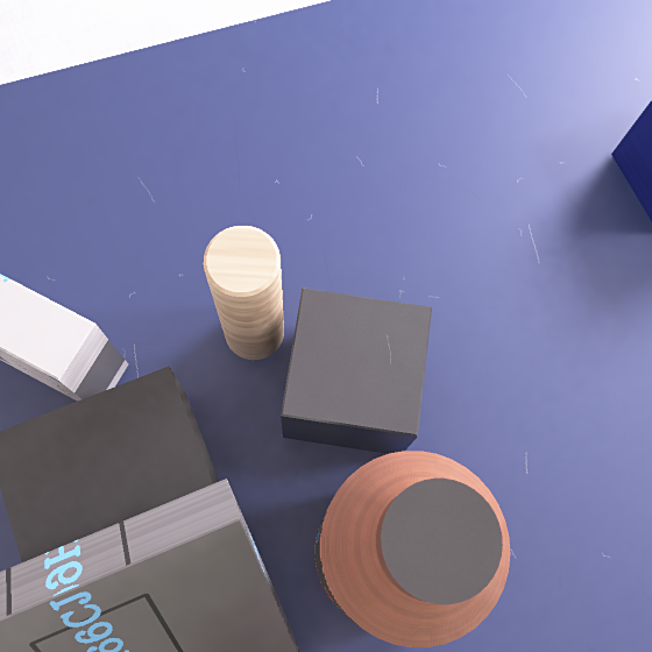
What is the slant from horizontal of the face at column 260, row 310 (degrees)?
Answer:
90 degrees
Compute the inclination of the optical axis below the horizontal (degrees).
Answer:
73 degrees
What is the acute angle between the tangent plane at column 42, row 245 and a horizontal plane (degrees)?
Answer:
0 degrees
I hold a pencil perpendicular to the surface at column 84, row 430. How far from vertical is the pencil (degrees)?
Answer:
0 degrees
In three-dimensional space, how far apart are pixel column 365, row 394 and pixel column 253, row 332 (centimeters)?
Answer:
5 cm
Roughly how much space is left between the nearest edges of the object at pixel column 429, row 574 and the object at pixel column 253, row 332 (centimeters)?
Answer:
7 cm
